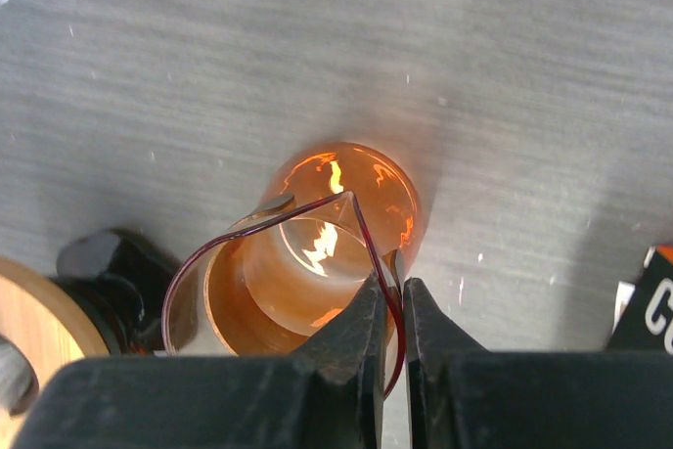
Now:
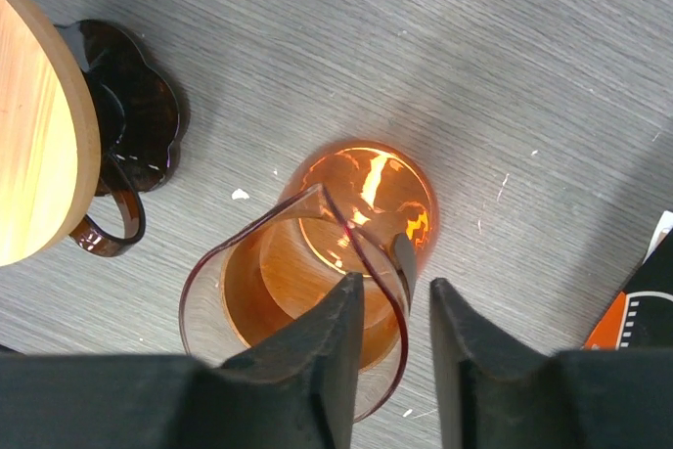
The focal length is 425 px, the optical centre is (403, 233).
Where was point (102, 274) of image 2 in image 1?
hidden
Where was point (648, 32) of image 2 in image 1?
[551, 138]
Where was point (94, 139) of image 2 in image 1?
hidden
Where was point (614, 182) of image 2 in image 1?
[563, 267]
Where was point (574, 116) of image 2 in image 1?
[507, 221]
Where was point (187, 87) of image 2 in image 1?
[184, 262]
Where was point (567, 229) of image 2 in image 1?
[532, 314]
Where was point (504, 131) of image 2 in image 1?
[448, 245]
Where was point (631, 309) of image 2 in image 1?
hidden
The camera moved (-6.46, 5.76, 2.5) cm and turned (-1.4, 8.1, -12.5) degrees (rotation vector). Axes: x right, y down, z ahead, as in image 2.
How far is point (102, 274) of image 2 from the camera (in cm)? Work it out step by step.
In image 1: hidden, so can't triangulate
Depth by eye: about 27.8 cm
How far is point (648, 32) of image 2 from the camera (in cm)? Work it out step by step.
In image 1: (551, 138)
Lens distortion: small
With the camera's turn undone = (551, 138) rotated by (1.4, -8.1, 12.5) degrees = (505, 158)
Parallax in x = 505 - 648 = -143 px
Pixels from centre = 505 - 403 = 102 px
Depth = (focal length * move right - pixels from centre * move ahead) / parallax = (425 * (-6.46) - 102 * 2.5) / (-143) = (-2745.5 - 255) / (-143) = -3000.5 / (-143) = 21.0 cm
